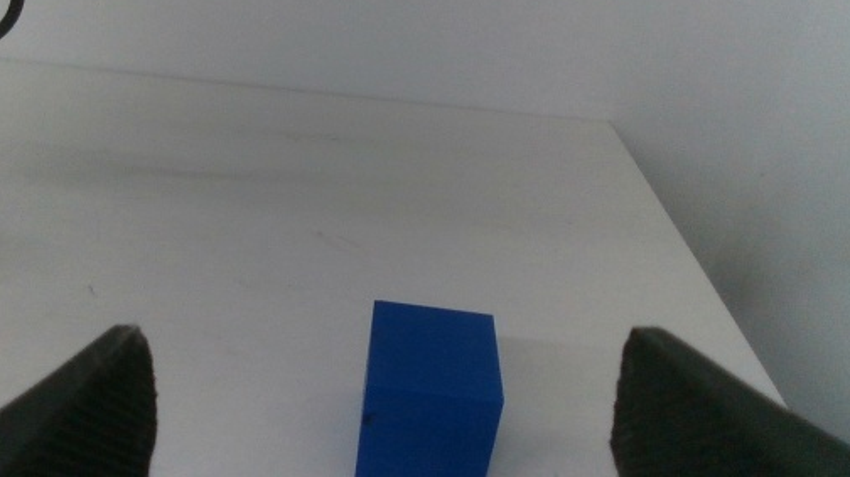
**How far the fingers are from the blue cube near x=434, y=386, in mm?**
154 mm

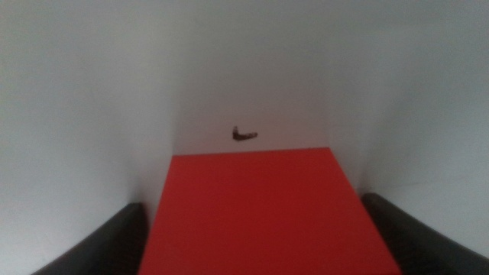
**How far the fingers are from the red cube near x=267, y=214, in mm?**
39 mm

